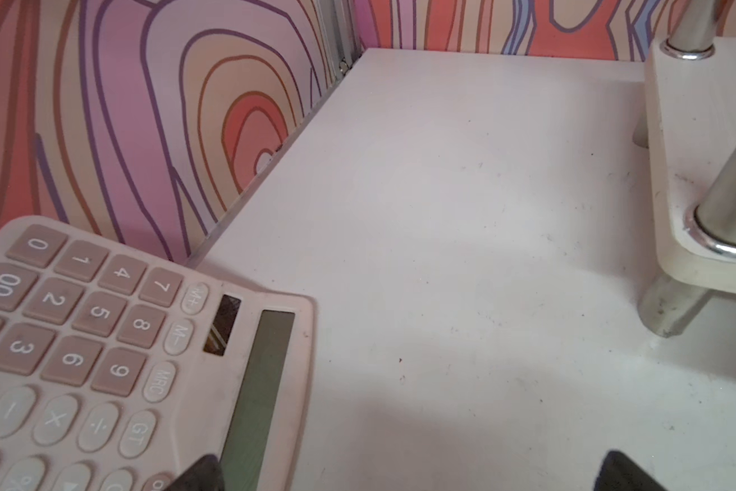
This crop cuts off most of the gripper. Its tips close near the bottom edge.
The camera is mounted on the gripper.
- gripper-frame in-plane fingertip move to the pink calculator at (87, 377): 132mm to the left; 22mm down
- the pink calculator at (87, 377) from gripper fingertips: 147mm
